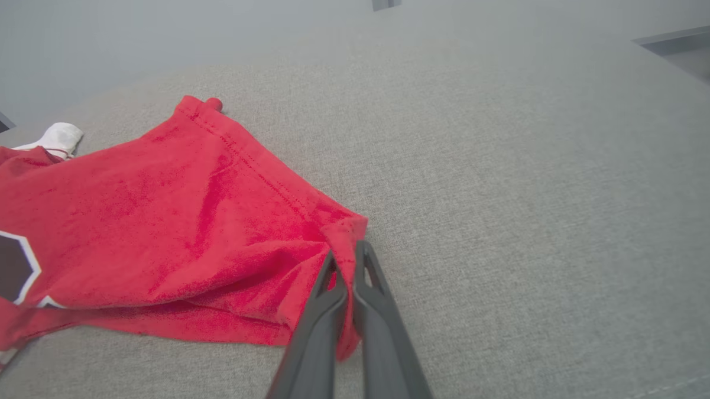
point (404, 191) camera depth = 173 mm
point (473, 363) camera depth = 115 mm
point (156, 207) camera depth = 175 mm
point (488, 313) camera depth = 127 mm
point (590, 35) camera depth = 268 mm
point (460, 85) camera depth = 233 mm
